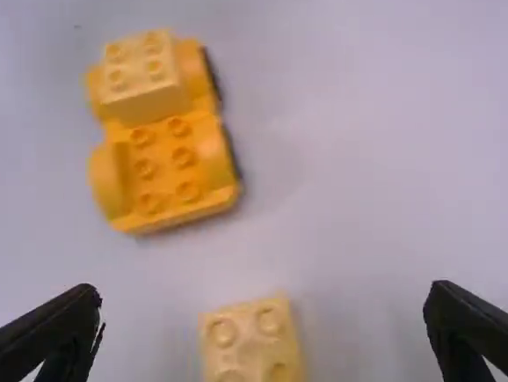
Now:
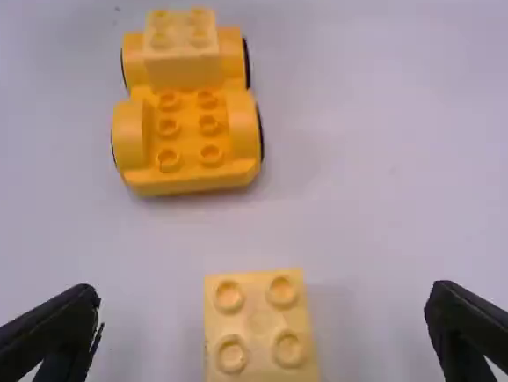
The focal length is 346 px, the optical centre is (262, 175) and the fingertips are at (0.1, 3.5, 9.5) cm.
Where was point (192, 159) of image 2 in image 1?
[170, 198]
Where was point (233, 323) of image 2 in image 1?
[228, 356]
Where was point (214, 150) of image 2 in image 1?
[188, 186]
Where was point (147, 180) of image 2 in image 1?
[131, 225]
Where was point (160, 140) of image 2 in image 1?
[138, 181]
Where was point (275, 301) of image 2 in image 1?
[264, 331]
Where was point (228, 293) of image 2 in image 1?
[222, 328]
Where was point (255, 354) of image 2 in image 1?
[249, 380]
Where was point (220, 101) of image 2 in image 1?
[190, 128]
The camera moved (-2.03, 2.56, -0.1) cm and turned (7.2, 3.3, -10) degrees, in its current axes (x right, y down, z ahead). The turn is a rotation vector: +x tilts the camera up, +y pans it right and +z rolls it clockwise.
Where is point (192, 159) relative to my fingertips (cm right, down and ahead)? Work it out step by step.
Match in image 1: (170, 198)
Lens distortion: small
With the camera's turn undone = (170, 198) rotated by (-7.2, -3.3, 10) degrees = (140, 224)
Disparity in y = 224 - 159 = 65 px
Pixels from centre = 224 - 175 = 49 px
Depth = (focal length * move down - pixels from centre * move ahead) / disparity = (346 * 2.56 - 49 * (-0.1)) / 65 = (885.76 - (-4.9)) / 65 = 890.66 / 65 = 13.7 cm
Right of the camera = (x - centre x) * depth / focal length = (192 - 262) * 13.7 / 346 = -2.8 cm
Down from the camera = (y - centre y) * depth / focal length = (159 - 175) * 13.7 / 346 = -0.6 cm
Offset = (right, down, depth) - fingertips = (-2.8, -0.6, 13.7) - (0.1, 3.5, 9.5) = (-2.9, -4.1, 4.2) cm
Between the fingers? no
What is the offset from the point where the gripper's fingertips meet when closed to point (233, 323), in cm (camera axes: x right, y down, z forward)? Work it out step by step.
Match in image 1: (228, 356)
Lens distortion: small
With the camera's turn undone = (228, 356) rotated by (-7.2, -3.3, 10) degrees = (167, 406)
Disparity in y = 406 - 323 = 83 px
Pixels from centre = 406 - 175 = 231 px
Depth = (focal length * move down - pixels from centre * move ahead) / disparity = (346 * 2.56 - 231 * (-0.1)) / 83 = (885.76 - (-23.1)) / 83 = 908.86 / 83 = 11.0 cm
Right of the camera = (x - centre x) * depth / focal length = (233 - 262) * 11.0 / 346 = -0.9 cm
Down from the camera = (y - centre y) * depth / focal length = (323 - 175) * 11.0 / 346 = 4.7 cm
Offset = (right, down, depth) - fingertips = (-0.9, 4.7, 11.0) - (0.1, 3.5, 9.5) = (-1.0, 1.2, 1.5) cm
Between the fingers? maybe
